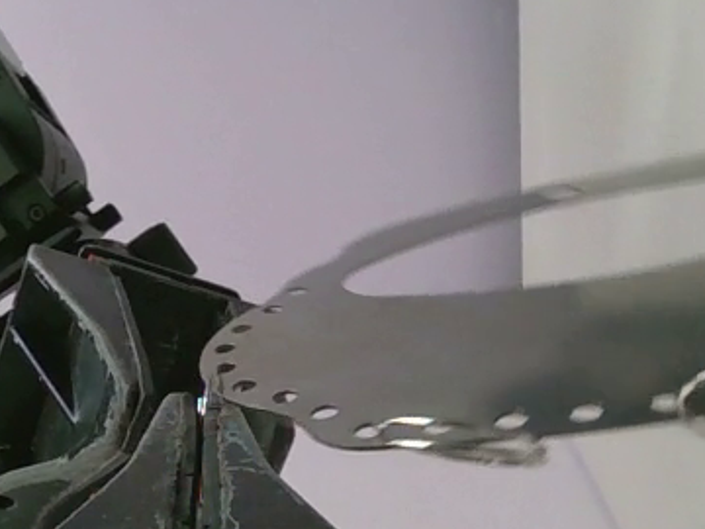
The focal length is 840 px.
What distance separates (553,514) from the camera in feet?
2.929

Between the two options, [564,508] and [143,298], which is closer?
[143,298]

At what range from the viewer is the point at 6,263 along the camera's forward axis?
29.0 centimetres

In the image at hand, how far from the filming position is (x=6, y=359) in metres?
0.215

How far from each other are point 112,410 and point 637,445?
66.6 cm

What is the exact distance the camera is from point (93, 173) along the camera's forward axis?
2.825ft

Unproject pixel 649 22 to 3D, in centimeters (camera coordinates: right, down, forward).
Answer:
(18.0, -14.9, 56.8)

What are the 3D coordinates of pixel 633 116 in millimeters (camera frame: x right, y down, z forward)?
(189, -100, 622)

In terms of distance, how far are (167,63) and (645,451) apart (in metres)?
0.554

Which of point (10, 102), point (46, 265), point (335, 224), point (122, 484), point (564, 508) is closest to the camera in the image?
point (122, 484)

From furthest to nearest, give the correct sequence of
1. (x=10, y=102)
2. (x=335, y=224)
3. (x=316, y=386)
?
(x=335, y=224)
(x=10, y=102)
(x=316, y=386)

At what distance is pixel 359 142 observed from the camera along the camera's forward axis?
0.908 meters

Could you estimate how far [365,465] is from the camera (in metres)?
0.957

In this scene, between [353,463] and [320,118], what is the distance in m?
0.386

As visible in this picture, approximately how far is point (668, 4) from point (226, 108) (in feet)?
1.444

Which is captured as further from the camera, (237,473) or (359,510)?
(359,510)

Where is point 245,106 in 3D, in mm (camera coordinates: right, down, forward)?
(-110, -159, 855)

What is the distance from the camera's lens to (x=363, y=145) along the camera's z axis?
91.1 centimetres

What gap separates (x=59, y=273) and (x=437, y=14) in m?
0.698

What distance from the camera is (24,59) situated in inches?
30.62

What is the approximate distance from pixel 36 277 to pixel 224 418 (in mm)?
104

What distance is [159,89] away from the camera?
2.703 feet

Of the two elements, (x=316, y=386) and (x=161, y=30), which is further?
(x=161, y=30)
